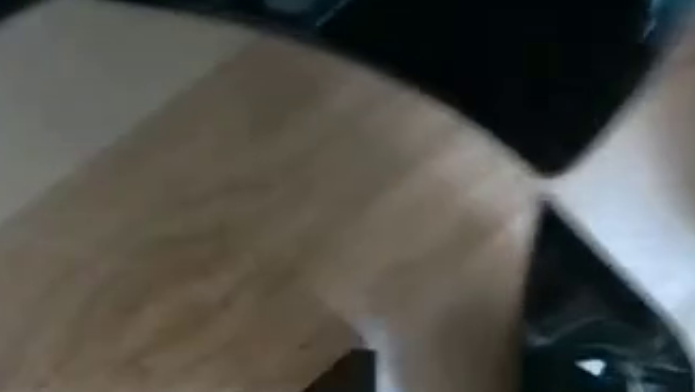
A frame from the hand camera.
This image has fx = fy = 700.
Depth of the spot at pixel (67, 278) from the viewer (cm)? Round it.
9 cm
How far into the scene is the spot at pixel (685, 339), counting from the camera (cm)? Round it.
14 cm
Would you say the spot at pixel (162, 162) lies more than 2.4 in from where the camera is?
Yes
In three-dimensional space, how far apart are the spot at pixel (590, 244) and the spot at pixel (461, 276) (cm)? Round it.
3 cm
